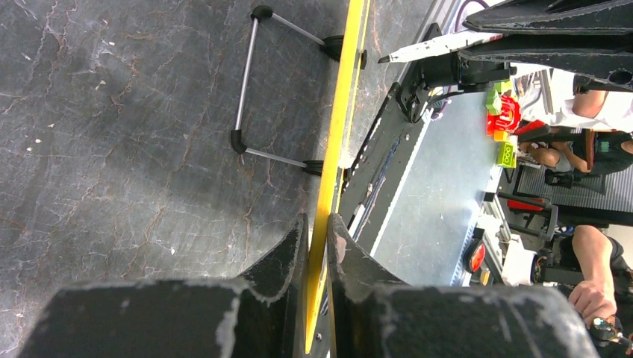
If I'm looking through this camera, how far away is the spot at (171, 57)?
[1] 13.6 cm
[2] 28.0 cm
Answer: 2
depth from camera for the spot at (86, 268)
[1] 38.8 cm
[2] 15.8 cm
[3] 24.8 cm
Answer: 3
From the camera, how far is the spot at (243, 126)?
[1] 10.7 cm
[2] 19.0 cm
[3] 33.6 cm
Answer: 3
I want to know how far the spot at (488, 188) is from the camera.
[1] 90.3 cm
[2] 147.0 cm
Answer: 1
